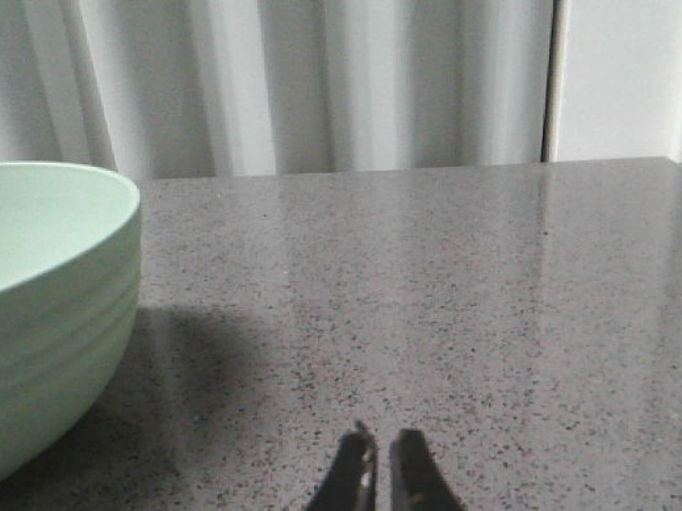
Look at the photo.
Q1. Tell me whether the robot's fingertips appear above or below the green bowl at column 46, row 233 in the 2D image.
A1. below

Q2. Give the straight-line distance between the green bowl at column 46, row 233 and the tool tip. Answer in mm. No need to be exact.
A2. 269 mm

